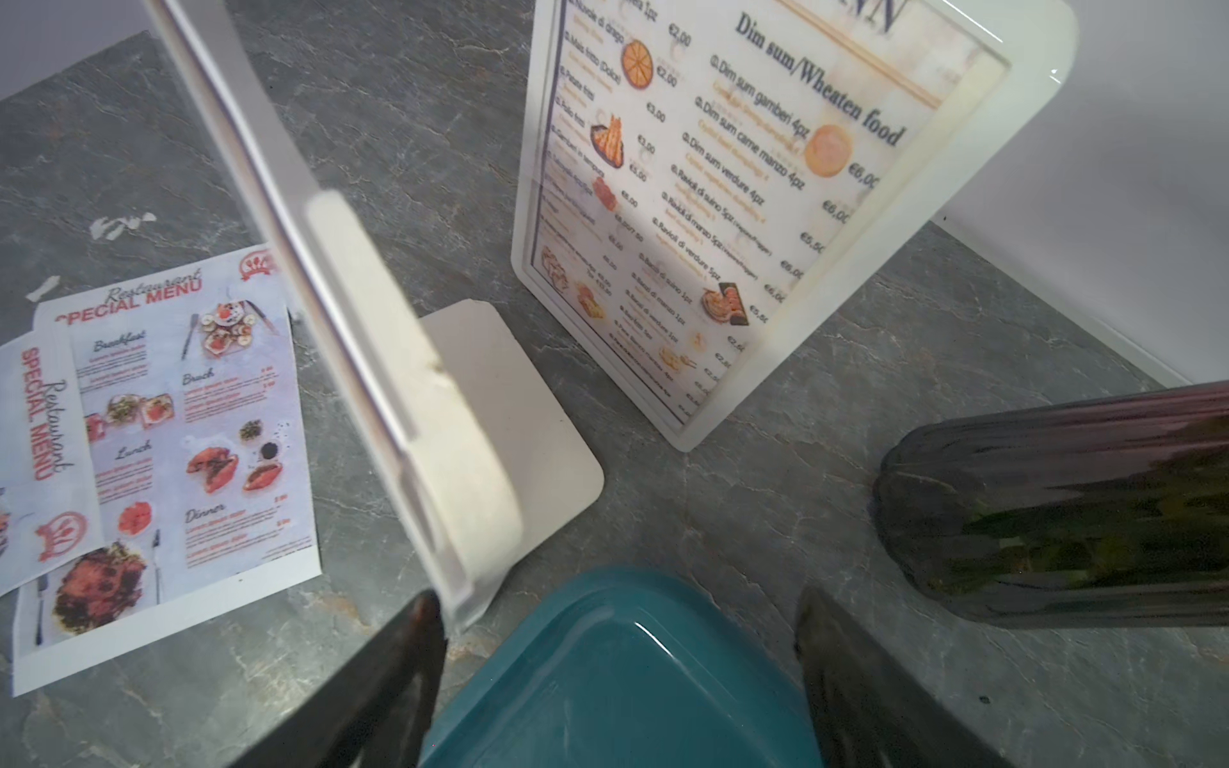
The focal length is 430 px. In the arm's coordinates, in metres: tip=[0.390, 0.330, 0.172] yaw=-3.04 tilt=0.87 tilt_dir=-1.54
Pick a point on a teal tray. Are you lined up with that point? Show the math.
Teal tray: pixel (632, 677)
Going straight down, the gripper lands at: (598, 591)
Offset right in the image ≈ 0.019 m
Offset up in the image ≈ -0.038 m
Image right, in the arm's axes = (cos(yaw), sin(yaw)) = (cos(-3.04), sin(-3.04)) = (-0.995, -0.101)
Image up, in the arm's axes = (-sin(yaw), cos(yaw)) = (0.101, -0.995)
Move = offset right × image right + offset up × image up = 0.019 × (-0.995, -0.101) + (-0.038) × (0.101, -0.995) = (-0.023, 0.036) m
Goal = tip + move = (0.390, 0.330) + (-0.023, 0.036) = (0.367, 0.366) m
Distance to move = √((-0.023)² + 0.036²) = 0.043 m
Lined up (within 0.02 m)? 0.043 ≥ 0.02, so no
